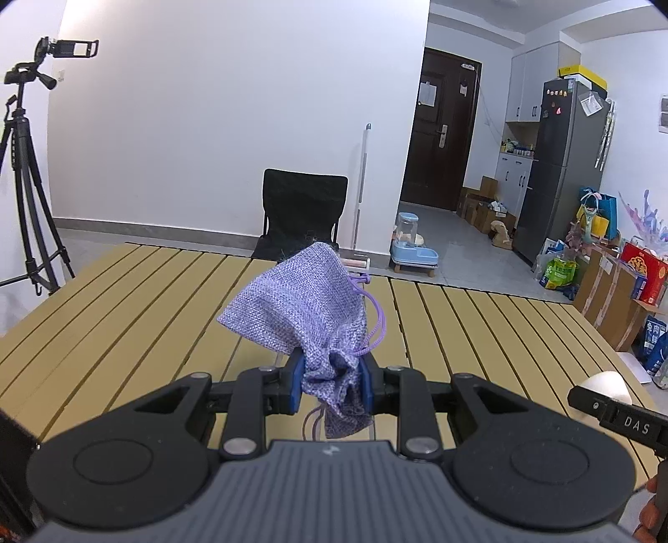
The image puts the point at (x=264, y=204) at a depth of 1.32 metres.
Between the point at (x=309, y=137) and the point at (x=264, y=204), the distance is 0.59 metres.
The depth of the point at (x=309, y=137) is 1.63 metres.
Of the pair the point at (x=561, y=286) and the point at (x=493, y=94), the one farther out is the point at (x=493, y=94).
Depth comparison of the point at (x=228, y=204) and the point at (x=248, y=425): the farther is the point at (x=228, y=204).
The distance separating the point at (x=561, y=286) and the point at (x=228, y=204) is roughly 2.56 metres.
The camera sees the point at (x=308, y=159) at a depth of 1.68 metres.
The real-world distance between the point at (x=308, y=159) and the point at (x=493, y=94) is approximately 3.29 metres.
